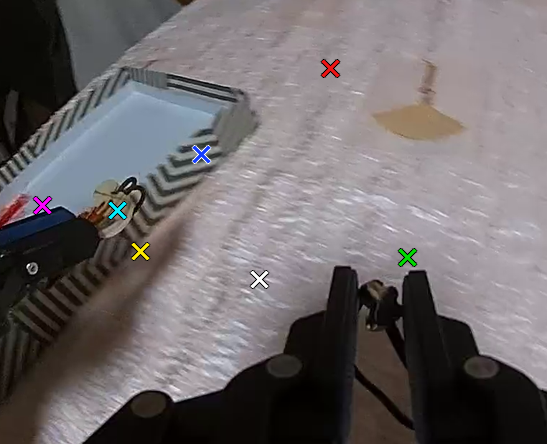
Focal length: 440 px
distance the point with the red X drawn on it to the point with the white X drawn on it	237 millimetres
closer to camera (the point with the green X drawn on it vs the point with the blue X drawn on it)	the point with the green X drawn on it
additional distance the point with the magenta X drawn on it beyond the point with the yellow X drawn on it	90 millimetres
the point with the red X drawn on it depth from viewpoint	404 millimetres
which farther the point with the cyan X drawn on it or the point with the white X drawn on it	the point with the white X drawn on it
